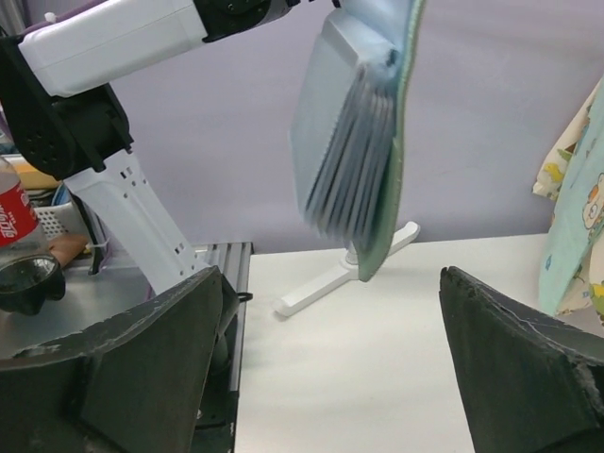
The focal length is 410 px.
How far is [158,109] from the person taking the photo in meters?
0.724

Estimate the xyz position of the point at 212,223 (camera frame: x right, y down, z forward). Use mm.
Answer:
(-180, -6, 851)

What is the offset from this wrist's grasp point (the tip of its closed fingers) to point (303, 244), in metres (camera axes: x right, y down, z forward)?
(-0.006, 0.023, 0.735)

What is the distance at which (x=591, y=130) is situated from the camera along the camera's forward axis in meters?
0.608

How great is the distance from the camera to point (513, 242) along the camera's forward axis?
830 mm

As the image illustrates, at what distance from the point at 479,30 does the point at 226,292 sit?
23.12 inches

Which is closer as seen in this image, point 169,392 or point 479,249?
point 169,392

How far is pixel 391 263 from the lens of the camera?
791 mm

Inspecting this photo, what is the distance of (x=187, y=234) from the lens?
86.5 centimetres

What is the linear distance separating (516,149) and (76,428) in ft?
2.849

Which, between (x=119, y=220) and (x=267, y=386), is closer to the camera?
(x=119, y=220)

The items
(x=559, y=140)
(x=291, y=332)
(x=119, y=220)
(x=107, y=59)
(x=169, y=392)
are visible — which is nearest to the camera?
(x=169, y=392)

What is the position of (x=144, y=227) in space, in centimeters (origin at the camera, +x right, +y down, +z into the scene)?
(-17.2, 0.2, 46.3)

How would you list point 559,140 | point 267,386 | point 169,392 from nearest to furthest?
1. point 169,392
2. point 267,386
3. point 559,140

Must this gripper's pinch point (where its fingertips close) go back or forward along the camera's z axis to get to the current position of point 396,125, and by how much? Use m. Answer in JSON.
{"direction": "back", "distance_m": 0.032}

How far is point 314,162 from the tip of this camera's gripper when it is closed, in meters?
0.041

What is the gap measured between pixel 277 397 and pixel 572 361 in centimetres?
54.7

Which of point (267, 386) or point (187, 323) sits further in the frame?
point (267, 386)

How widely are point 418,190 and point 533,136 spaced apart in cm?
24.5

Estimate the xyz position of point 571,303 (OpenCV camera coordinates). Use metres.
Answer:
(0.397, 0.114, 0.567)

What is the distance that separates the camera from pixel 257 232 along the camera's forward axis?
2.840ft

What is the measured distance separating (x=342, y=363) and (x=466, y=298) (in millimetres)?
517

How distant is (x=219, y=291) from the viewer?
0.479ft

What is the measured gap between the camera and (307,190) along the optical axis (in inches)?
5.47

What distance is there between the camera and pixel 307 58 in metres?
0.679

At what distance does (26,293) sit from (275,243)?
43.7 centimetres

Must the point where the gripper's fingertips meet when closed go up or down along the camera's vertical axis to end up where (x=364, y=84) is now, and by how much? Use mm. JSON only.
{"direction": "up", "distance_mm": 57}
